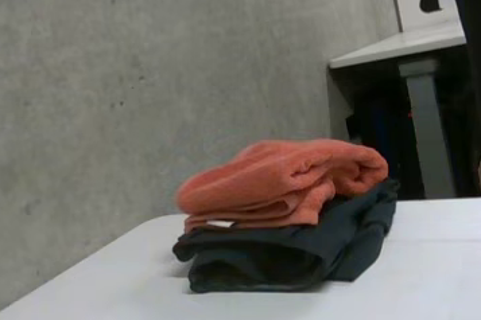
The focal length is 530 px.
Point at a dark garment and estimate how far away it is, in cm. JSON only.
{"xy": [290, 258], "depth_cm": 53.8}
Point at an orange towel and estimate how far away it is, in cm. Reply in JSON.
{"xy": [278, 184], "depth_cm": 54.1}
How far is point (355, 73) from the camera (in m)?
2.00
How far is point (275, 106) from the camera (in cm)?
140.7
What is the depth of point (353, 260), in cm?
55.0
